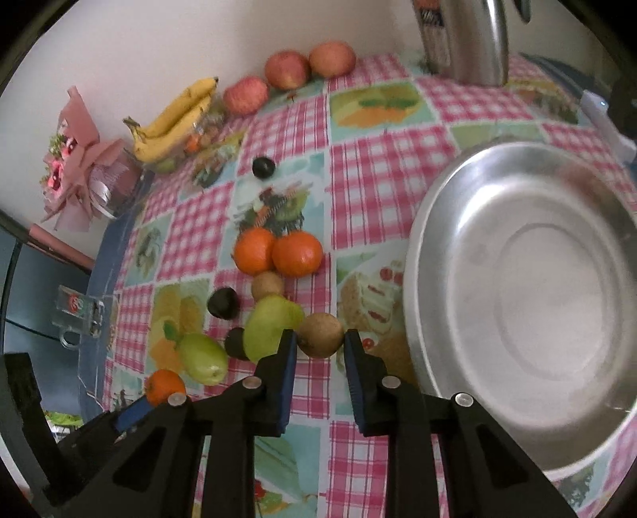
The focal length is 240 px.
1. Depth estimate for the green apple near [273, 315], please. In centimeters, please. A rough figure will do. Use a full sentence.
The z-distance from the camera to the green apple near [273, 315] is 15 centimeters.
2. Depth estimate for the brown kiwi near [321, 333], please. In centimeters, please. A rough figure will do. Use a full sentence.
The z-distance from the camera to the brown kiwi near [321, 333] is 12 centimeters.
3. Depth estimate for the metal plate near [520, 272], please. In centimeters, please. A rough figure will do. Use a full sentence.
The z-distance from the camera to the metal plate near [520, 272] is 12 centimeters.
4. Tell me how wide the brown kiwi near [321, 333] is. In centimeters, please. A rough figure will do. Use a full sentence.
Edge to edge, the brown kiwi near [321, 333] spans 2 centimeters.
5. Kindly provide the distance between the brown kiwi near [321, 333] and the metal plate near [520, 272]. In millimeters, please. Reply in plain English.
Straight-line distance, the brown kiwi near [321, 333] to the metal plate near [520, 272]: 141 millimeters.
